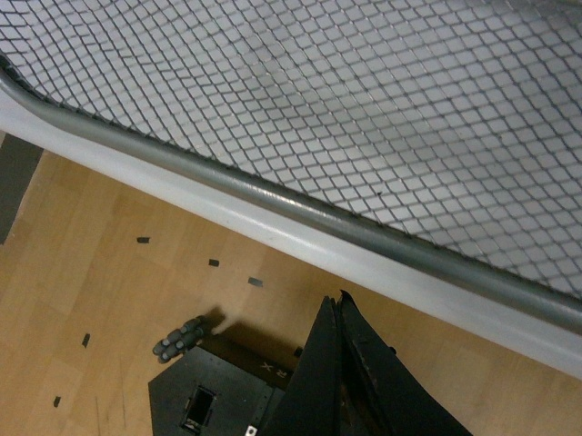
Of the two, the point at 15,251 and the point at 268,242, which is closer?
the point at 268,242

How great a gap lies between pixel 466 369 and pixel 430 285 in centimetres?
80.1

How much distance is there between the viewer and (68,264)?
109.1 cm

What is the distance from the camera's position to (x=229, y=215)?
193 mm

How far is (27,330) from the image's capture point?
1.10 metres

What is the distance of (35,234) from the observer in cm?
111.9

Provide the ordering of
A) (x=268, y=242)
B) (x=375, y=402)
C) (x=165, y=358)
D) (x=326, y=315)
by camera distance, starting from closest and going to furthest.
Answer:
(x=375, y=402)
(x=326, y=315)
(x=268, y=242)
(x=165, y=358)

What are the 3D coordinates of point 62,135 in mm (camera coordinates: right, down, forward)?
(-137, -52, 214)

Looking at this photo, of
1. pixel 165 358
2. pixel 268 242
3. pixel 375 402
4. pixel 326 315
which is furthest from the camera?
pixel 165 358

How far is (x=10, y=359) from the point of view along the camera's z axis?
1093mm

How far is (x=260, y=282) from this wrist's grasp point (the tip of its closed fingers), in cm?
85.0

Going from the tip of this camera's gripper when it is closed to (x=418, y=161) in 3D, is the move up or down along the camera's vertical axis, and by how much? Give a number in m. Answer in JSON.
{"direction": "up", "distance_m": 0.051}

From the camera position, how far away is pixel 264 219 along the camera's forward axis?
0.613ft

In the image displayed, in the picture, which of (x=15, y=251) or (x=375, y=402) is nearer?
(x=375, y=402)

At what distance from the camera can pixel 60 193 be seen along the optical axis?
1102mm

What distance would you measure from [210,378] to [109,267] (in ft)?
1.61

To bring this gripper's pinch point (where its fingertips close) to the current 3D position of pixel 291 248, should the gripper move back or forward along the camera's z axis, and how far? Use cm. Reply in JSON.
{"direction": "forward", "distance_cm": 8.5}

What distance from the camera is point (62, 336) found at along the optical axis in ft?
3.53

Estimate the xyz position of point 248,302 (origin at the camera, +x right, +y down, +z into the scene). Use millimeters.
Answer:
(-112, 210, 943)

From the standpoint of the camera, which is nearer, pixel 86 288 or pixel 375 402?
pixel 375 402

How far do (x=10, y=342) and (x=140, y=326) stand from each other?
45.2 cm

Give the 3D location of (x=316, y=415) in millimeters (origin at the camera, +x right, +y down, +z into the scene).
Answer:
(4, 33, 61)

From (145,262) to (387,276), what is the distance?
3.219ft

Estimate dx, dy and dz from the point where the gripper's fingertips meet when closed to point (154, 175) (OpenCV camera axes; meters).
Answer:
(-0.085, -0.049, 0.103)

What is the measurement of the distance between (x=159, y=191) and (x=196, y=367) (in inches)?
28.08

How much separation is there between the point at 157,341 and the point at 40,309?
41.4 cm

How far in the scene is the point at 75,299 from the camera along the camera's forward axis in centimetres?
108.0
